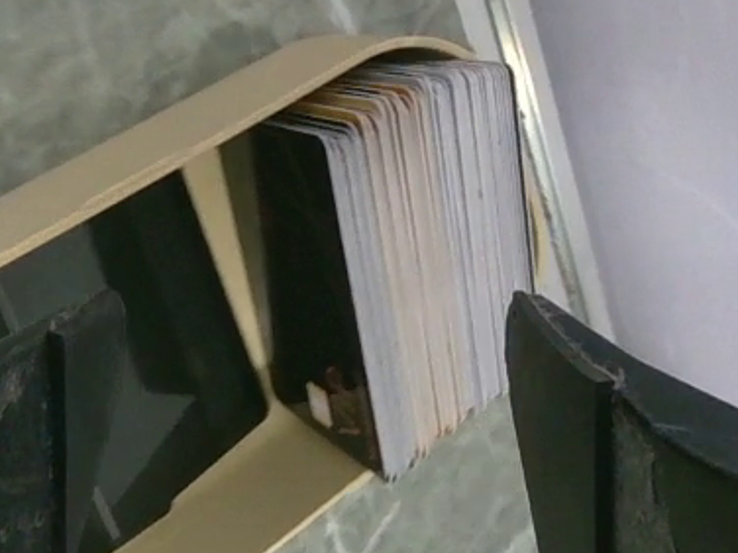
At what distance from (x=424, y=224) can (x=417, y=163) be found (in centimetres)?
1.5

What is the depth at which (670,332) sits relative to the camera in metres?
0.37

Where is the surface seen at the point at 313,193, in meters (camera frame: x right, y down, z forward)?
(-0.012, -0.018, 0.185)

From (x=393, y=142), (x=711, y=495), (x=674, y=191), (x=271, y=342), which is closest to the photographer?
(x=711, y=495)

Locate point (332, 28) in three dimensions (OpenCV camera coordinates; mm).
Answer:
(-10, -68, 230)

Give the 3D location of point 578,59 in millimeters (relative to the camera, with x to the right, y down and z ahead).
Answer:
(76, -79, 307)

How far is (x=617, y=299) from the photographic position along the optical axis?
37.1 centimetres

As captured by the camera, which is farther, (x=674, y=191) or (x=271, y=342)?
(x=674, y=191)

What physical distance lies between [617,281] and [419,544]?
0.457 feet

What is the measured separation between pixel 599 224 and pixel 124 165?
8.99 inches

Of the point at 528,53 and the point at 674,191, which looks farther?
the point at 674,191

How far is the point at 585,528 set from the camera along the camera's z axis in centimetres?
10.3

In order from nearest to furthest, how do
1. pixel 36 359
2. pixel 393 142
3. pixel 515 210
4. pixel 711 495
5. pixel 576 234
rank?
pixel 711 495 → pixel 36 359 → pixel 393 142 → pixel 515 210 → pixel 576 234

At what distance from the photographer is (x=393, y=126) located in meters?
0.18

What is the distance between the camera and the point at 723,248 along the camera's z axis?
1.036 ft

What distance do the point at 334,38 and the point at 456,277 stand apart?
0.07 metres

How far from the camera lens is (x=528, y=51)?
0.29 metres

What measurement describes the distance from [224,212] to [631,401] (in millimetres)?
144

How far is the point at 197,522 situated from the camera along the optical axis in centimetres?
22.1

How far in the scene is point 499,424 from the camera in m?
0.32

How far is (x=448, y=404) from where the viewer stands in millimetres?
211

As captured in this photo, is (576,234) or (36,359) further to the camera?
(576,234)

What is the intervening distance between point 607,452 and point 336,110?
108 mm
